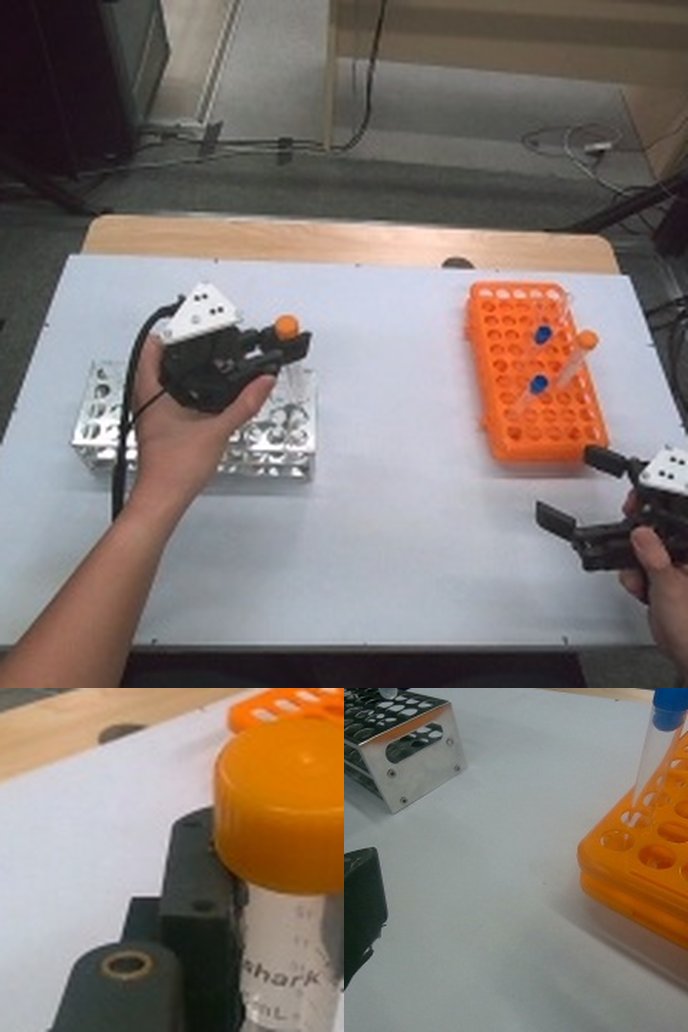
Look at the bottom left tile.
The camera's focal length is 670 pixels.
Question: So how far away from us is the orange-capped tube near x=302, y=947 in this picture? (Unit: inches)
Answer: roughly 3.5 inches

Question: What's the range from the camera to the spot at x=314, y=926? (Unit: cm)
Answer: roughly 8.8 centimeters

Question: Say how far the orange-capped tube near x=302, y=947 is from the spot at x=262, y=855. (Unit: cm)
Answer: roughly 1.5 centimeters

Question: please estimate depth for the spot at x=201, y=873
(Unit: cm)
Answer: roughly 8.8 centimeters

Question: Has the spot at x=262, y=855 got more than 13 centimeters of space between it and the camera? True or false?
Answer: false

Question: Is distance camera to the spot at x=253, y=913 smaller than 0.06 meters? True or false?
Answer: false

